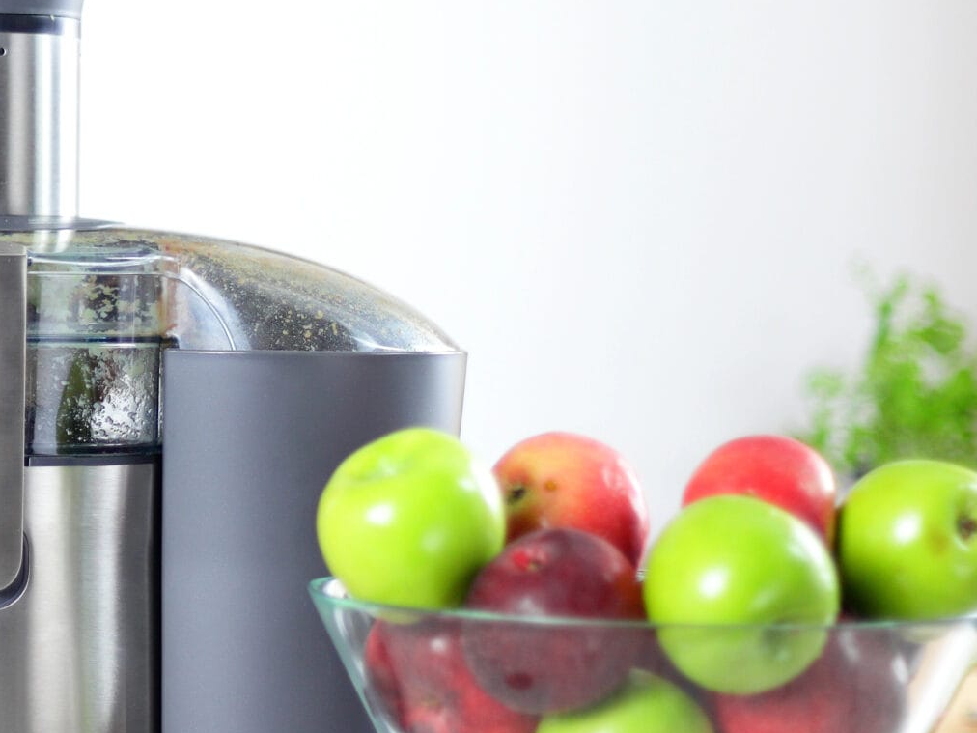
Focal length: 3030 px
Would a 10 cm slot accommodate the green apple at x=740, y=594 widthwise?
A) Yes
B) No
A
Can you measure the green apple at x=740, y=594 to the red apple at x=821, y=719?
A) 10.7 cm
B) 2.1 cm
C) 6.2 cm
D) 3.6 cm
C
What's the distance from my viewpoint to the transparent juicer lid?
A) 131.9 cm
B) 229.0 cm
A
